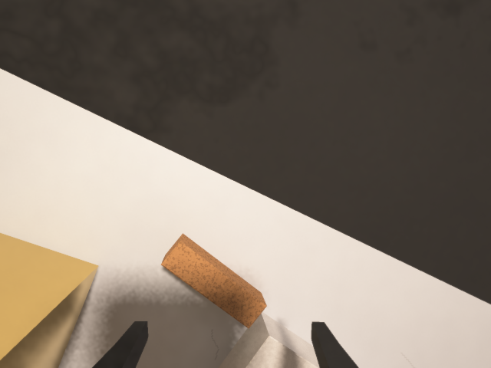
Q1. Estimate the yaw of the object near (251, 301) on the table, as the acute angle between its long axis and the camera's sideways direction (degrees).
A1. 39°

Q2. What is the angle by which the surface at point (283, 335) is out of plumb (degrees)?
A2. 0°

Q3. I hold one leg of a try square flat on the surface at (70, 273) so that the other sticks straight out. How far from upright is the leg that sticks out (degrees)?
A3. 90°

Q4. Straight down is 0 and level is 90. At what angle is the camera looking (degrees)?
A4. 8°

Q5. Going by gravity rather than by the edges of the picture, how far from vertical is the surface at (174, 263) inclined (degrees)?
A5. 90°

